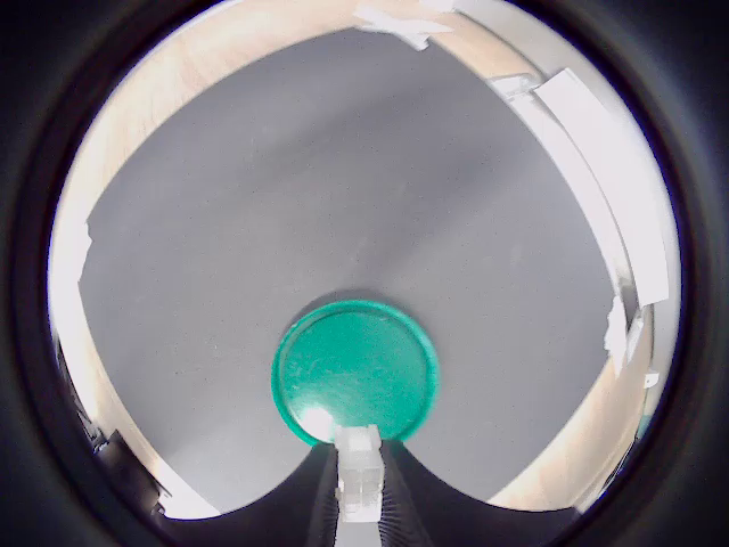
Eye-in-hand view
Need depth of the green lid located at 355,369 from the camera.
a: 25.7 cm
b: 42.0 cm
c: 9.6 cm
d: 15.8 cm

d: 15.8 cm

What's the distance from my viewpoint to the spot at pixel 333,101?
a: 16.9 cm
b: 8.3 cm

a: 16.9 cm

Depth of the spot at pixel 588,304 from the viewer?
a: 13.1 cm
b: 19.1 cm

b: 19.1 cm

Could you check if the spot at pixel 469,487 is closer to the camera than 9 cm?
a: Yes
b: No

b: No

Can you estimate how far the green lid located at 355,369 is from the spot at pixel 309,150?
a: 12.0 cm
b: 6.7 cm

a: 12.0 cm

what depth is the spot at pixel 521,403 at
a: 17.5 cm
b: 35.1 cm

a: 17.5 cm

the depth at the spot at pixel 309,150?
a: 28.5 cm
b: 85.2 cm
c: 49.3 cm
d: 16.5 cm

d: 16.5 cm

